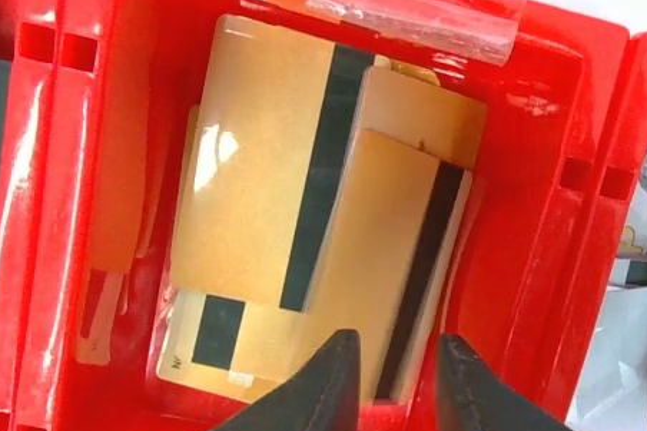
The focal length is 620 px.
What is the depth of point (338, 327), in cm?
20.7
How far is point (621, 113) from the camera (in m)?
0.141
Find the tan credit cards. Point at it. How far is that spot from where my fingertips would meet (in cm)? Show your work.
Where the fingertips would meet: pixel (394, 344), depth ≈ 14.9 cm
Tan credit cards: pixel (264, 198), depth ≈ 19.3 cm
Forward = object depth − fingertip depth = 19.3 − 14.9 = 4.4 cm
Right of the fingertips ≈ -4.1 cm
Down from the fingertips ≈ -4.0 cm
Distance = √(forward² + right² + down²) = √(4.4² + (-4.1)² + (-4.0)²) = 7.2 cm
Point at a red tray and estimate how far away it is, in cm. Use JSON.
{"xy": [607, 112], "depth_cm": 14.3}
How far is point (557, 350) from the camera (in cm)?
15.2
